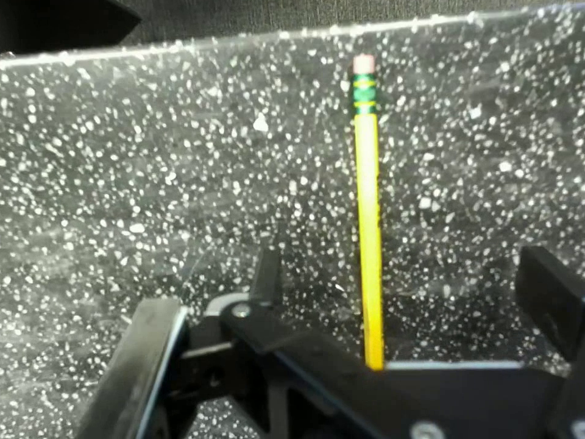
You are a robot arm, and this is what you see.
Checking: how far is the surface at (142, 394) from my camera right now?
Roughly 8.3cm from the viewpoint.
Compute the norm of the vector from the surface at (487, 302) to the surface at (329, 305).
approx 6.3cm
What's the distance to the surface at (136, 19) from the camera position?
About 94.5cm from the camera.
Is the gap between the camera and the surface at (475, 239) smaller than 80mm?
No
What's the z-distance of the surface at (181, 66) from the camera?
It's roughly 15.3cm from the lens.
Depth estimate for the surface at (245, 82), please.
It's 15.4cm away.
